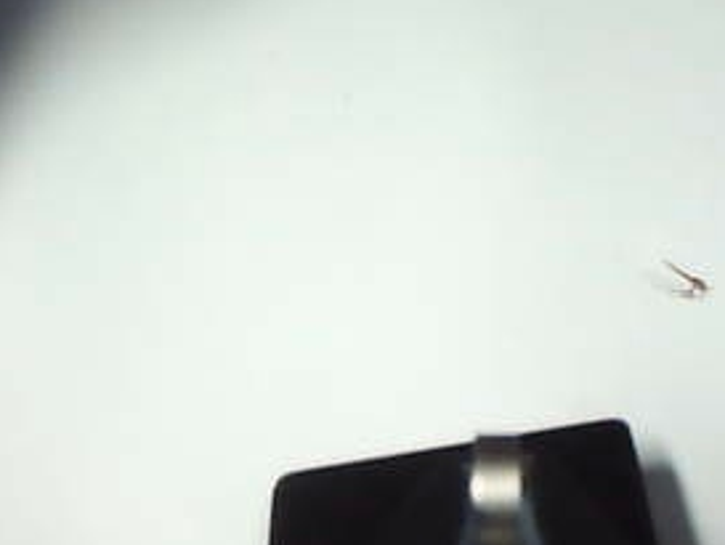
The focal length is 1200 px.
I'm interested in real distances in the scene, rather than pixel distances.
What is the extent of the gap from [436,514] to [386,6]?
0.761ft

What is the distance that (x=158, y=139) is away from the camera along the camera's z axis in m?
0.282

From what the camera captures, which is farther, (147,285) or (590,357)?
(147,285)

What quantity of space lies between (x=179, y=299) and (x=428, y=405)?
60mm

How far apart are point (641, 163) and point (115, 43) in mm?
150

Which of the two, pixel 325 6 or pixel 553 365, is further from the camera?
pixel 325 6

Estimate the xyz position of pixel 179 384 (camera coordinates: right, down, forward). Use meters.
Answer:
(-0.032, 0.020, 0.222)

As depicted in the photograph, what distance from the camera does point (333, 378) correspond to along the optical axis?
0.704 ft

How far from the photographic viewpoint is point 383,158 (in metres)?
0.259

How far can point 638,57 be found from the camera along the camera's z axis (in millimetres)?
267

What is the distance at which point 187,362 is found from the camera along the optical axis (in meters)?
0.226

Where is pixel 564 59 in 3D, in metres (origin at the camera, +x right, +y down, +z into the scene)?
(0.046, -0.049, 0.272)

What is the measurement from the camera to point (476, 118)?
0.262m

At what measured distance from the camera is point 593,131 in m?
0.251

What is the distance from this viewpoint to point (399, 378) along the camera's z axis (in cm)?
21.1

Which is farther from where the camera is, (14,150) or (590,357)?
(14,150)

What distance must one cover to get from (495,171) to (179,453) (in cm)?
8.6
